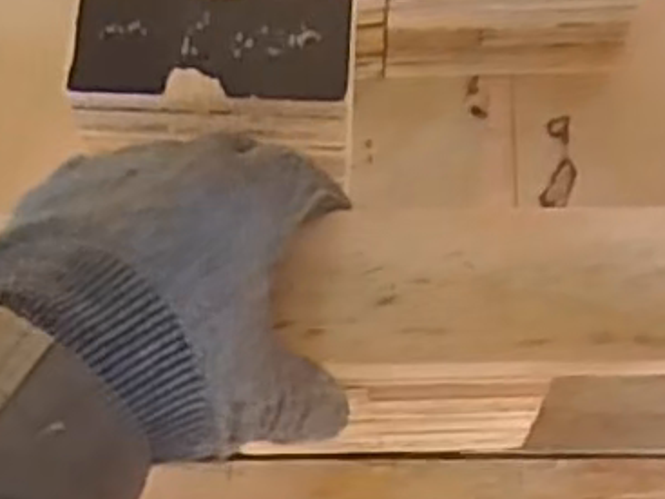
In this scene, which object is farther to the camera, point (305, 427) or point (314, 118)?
point (314, 118)

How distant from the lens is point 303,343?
36.6 cm

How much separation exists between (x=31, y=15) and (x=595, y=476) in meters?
0.369

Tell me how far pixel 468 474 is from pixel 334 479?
5.7 cm

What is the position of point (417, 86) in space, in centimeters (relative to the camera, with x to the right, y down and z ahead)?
(4.3, -8.2, 55.1)

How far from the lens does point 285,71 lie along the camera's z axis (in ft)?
1.480

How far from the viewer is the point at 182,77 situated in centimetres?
45.2

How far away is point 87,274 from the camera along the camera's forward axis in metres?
0.303

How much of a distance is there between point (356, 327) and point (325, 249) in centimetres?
3.1

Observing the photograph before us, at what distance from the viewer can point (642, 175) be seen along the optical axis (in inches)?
20.94

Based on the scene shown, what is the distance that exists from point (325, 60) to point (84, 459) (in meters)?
0.231

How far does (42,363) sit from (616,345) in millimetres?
194

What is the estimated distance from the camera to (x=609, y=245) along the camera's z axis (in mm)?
382

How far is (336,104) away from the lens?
0.450 meters

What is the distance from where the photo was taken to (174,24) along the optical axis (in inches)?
18.16

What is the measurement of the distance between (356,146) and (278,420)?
228mm

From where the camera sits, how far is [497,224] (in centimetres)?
38.6

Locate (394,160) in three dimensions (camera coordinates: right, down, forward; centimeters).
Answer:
(3.0, -4.3, 53.4)

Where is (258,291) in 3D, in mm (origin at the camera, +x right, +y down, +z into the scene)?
(-22, 13, 330)
